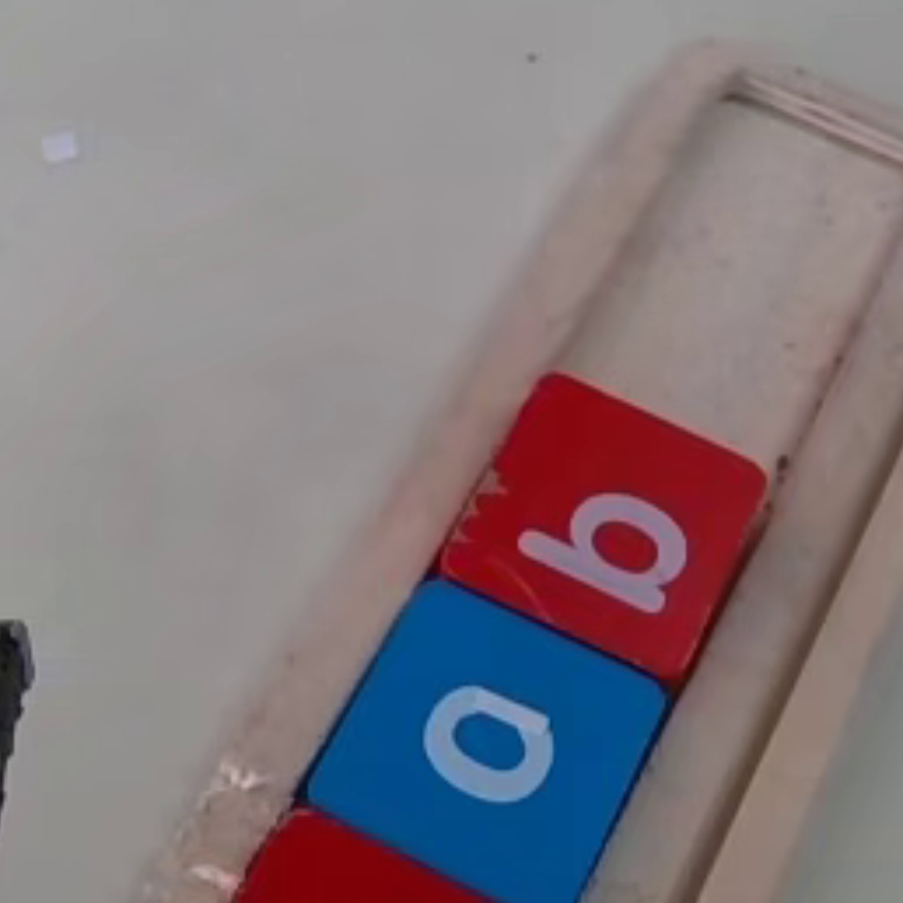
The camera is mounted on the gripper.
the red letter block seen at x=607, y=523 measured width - 0.03 m
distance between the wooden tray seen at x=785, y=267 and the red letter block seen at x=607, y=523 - 0.05 m
